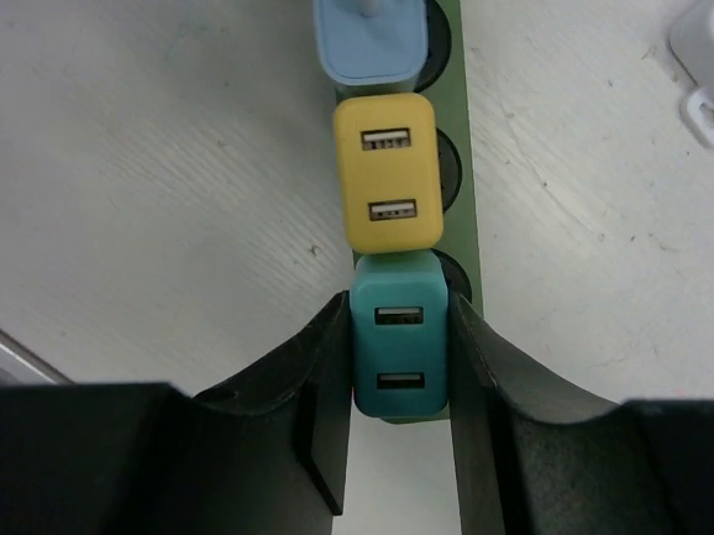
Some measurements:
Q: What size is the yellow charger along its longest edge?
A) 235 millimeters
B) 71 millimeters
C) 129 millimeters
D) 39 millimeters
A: D) 39 millimeters
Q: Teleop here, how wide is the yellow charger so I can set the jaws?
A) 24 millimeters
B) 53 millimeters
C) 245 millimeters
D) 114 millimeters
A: A) 24 millimeters
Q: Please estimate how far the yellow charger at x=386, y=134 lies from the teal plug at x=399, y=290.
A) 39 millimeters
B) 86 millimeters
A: A) 39 millimeters
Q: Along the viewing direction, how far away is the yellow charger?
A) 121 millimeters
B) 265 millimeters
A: A) 121 millimeters
